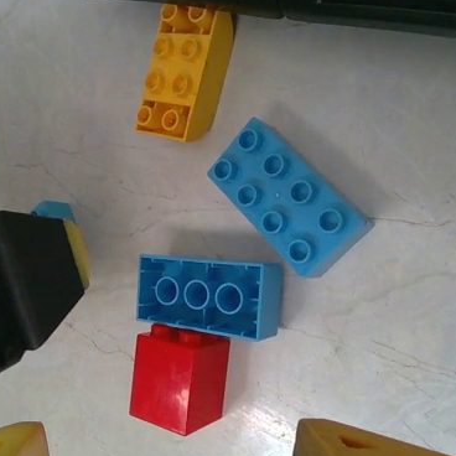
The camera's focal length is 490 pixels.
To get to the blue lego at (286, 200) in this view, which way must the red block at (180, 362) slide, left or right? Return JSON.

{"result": "right"}

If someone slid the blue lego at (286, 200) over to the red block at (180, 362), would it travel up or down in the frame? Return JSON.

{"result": "down"}

